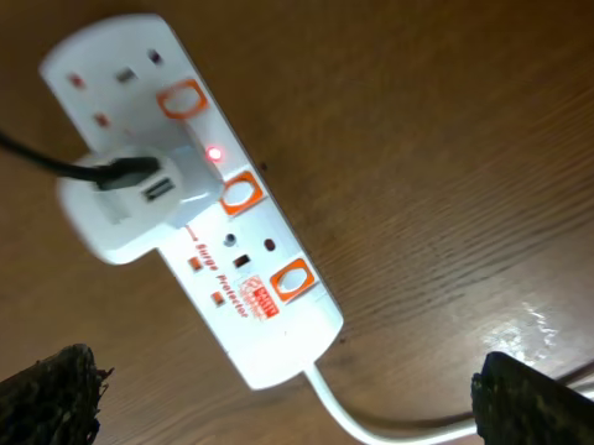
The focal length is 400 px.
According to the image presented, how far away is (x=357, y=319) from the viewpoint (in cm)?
24.6

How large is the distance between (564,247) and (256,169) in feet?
0.620

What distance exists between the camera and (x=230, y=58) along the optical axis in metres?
0.220

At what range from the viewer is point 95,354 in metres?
0.246

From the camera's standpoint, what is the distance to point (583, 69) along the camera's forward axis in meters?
0.224

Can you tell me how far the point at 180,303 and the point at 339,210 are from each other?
0.111 metres

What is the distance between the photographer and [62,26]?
0.705 ft

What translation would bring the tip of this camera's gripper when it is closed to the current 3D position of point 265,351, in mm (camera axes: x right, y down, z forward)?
(-16, 36, 124)

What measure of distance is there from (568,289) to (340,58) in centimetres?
19.5

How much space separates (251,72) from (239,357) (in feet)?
0.517

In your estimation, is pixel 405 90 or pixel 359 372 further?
pixel 359 372

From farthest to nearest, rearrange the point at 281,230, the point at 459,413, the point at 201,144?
the point at 459,413 > the point at 281,230 > the point at 201,144

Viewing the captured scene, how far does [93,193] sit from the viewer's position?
17.1cm

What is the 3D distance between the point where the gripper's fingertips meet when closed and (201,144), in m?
0.121

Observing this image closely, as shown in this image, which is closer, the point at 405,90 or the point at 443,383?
the point at 405,90

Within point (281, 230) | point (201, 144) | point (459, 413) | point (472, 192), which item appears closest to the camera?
point (201, 144)

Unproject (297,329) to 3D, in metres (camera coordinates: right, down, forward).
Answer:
(0.000, 0.058, 0.218)

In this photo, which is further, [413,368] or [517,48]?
[413,368]

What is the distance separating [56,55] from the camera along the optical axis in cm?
19.4

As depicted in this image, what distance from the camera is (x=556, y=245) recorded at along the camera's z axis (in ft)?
0.789

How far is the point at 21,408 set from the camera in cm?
6.9

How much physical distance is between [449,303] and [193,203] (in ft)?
0.541

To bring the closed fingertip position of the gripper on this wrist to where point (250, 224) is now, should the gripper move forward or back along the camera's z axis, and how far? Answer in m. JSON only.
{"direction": "forward", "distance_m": 0.114}

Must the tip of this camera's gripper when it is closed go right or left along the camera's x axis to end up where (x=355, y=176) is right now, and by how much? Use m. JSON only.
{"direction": "right", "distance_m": 0.035}

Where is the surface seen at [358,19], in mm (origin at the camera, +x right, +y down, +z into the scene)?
(33, -111, 218)

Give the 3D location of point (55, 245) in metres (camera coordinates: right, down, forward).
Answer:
(-0.143, 0.014, 0.235)

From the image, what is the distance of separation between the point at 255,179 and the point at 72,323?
14.7 centimetres
